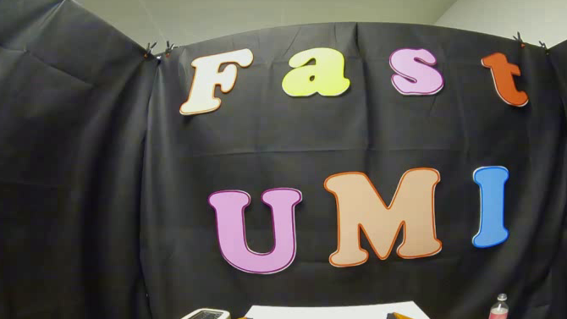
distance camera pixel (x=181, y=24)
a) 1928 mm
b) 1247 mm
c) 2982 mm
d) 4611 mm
a) 1928 mm
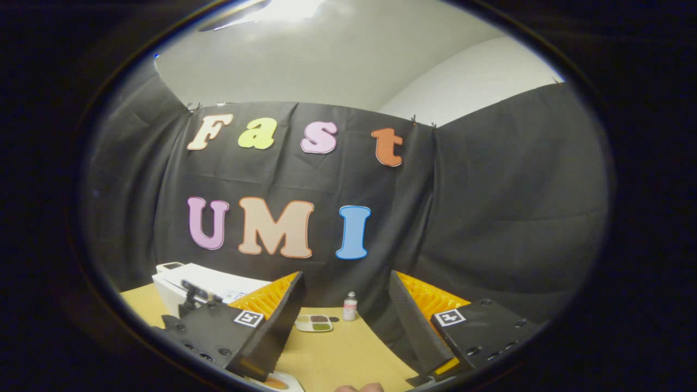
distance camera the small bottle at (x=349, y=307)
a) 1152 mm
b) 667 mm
b) 667 mm
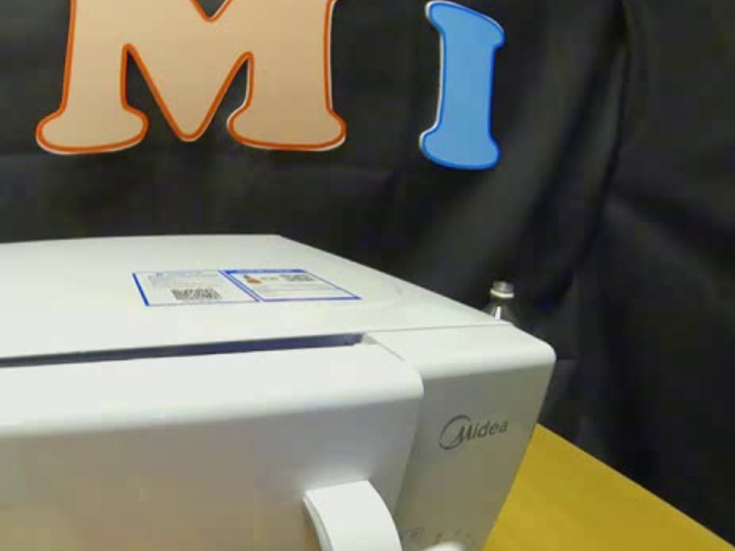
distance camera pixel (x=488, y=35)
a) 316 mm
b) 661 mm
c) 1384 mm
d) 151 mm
b) 661 mm
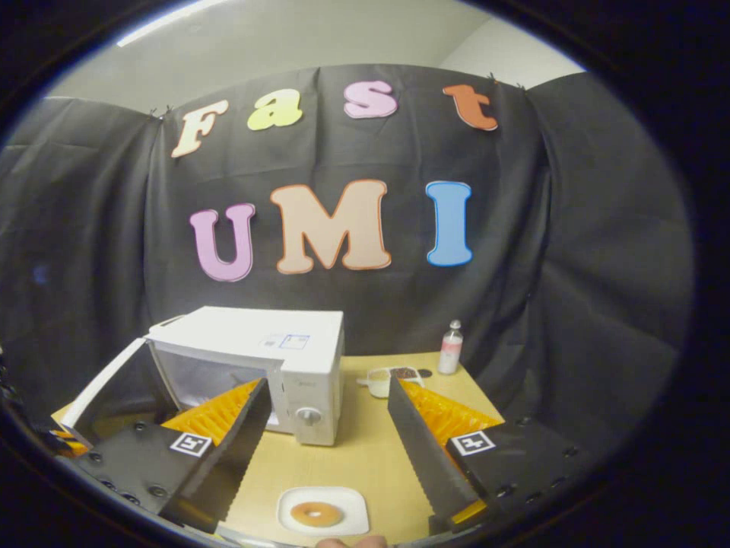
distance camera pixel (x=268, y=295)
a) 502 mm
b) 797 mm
b) 797 mm
